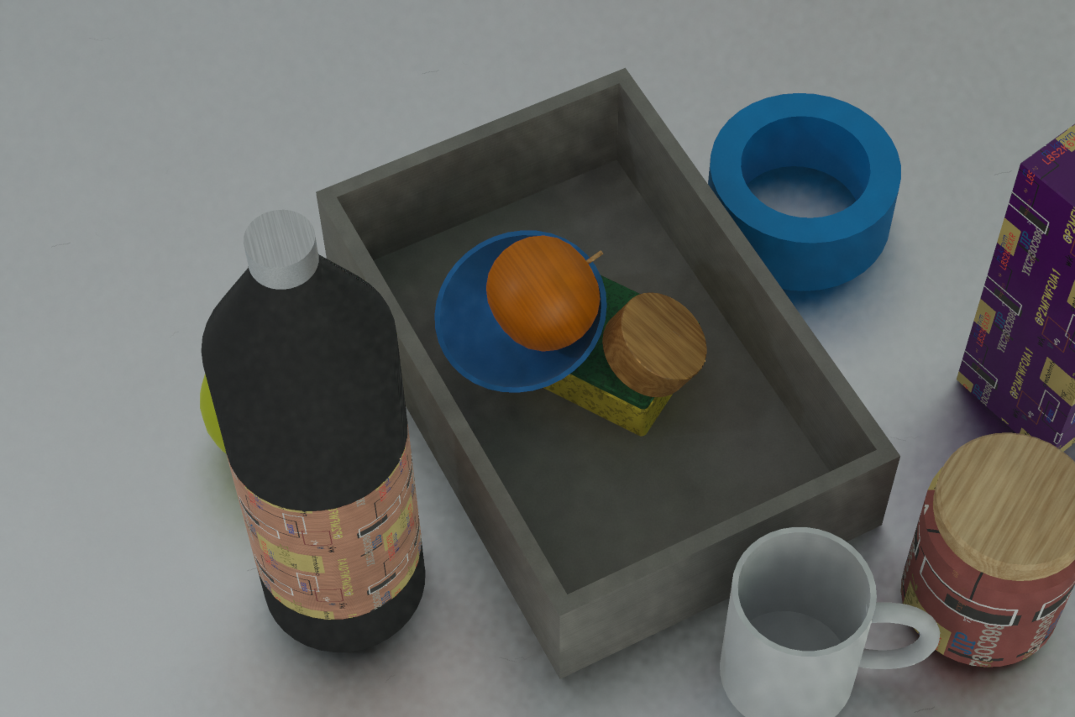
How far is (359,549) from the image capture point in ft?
3.321

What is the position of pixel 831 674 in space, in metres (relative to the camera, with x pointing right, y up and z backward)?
(0.145, -0.156, -1.021)

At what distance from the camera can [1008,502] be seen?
102.0 centimetres

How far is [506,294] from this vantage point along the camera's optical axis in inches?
43.51

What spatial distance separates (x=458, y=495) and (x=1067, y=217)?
1.186ft

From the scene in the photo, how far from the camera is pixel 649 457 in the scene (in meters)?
1.162

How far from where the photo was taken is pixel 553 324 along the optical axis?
110.4 cm

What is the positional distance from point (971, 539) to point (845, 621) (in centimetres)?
9.9

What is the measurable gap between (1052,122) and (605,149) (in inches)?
11.16

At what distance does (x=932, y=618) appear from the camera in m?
1.032

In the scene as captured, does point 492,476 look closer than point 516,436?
Yes

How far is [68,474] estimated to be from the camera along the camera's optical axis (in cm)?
116.3

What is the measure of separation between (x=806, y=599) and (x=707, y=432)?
4.89 inches

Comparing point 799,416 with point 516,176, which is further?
point 516,176

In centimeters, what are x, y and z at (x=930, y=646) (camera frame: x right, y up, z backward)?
(19.8, -14.5, -104.3)

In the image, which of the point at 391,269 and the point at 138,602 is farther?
the point at 391,269

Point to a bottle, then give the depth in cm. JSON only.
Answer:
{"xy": [317, 439], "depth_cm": 91.9}

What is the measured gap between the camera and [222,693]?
42.89 inches
